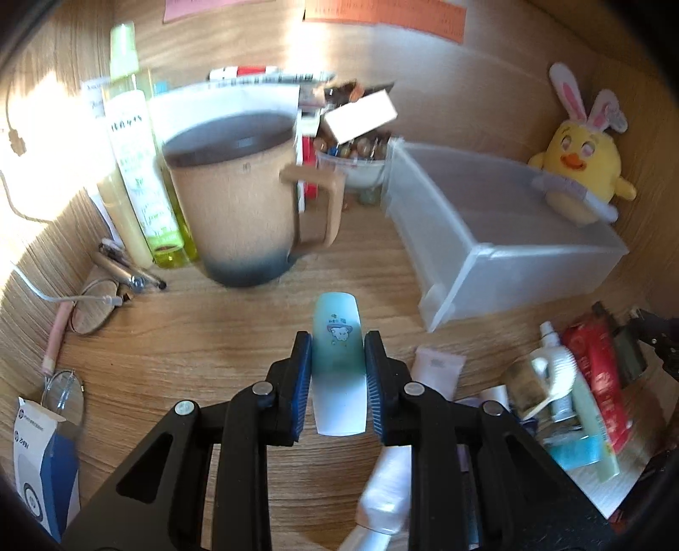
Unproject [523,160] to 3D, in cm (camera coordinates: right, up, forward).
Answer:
(33.5, 20.7, 35.5)

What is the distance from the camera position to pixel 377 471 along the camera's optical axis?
0.328ft

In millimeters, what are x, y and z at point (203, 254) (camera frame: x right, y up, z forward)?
(-97, 14, 170)

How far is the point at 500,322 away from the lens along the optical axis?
0.588 feet

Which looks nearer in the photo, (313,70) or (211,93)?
(211,93)

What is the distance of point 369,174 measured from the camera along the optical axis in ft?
0.831

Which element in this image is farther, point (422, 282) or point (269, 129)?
point (422, 282)

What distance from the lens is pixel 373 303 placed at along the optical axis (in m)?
0.191

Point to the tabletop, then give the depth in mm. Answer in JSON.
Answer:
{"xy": [211, 331], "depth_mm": 166}

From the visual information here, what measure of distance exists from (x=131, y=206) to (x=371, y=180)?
23.3 centimetres

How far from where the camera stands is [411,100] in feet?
0.932

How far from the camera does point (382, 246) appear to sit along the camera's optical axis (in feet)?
0.771

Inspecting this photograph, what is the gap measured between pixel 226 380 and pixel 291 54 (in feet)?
1.109

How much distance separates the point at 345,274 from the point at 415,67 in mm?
287

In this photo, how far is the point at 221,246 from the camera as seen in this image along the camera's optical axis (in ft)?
0.514

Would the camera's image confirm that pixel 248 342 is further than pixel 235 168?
Yes

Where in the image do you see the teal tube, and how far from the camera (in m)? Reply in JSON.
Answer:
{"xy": [338, 360], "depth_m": 0.101}

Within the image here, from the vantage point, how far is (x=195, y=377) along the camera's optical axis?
0.464 feet

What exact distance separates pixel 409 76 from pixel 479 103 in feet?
0.393
